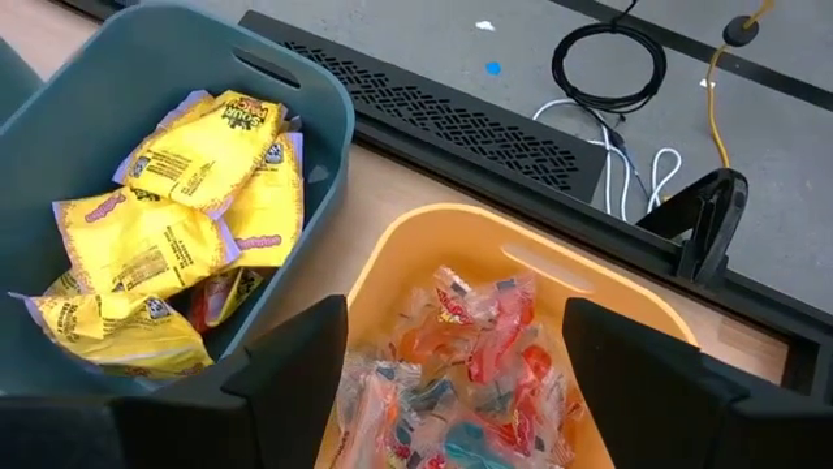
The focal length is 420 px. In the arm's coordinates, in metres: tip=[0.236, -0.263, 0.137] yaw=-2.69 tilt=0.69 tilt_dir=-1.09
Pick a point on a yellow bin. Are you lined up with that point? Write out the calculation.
Yellow bin: pixel (534, 248)
Where the gripper would land if lowered vertically: (445, 346)
Gap right in the image ≈ 0.038 m
Gap up in the image ≈ 0.038 m
Image right, in the arm's axes = (cos(yaw), sin(yaw)) = (cos(-2.69), sin(-2.69)) = (-0.900, -0.436)
Image up, in the arm's axes = (-sin(yaw), cos(yaw)) = (0.436, -0.900)
Move = gap right · image right + gap up · image up = 0.038 · (-0.900, -0.436) + 0.038 · (0.436, -0.900) = (-0.018, -0.051) m
Goal = tip + move = (0.236, -0.263) + (-0.018, -0.051) = (0.218, -0.314) m
Distance to move = √((-0.018)² + (-0.051)²) = 0.054 m
Lined up (within 0.02 m)? 0.054 ≥ 0.02, so no
